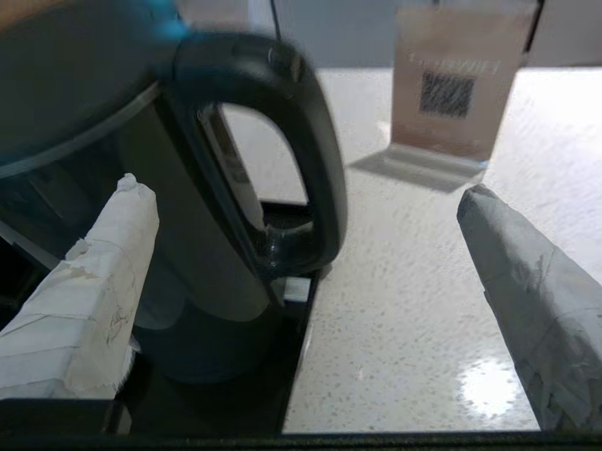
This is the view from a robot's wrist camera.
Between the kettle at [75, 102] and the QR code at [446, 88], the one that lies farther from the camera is the QR code.
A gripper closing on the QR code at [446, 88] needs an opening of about 4.2 centimetres.
